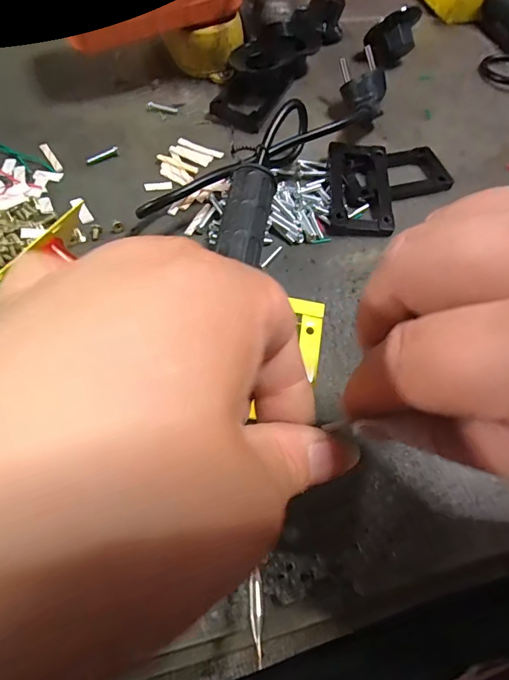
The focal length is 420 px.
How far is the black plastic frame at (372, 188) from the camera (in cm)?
28.6
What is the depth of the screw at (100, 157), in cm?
29.3
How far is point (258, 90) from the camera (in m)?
0.32
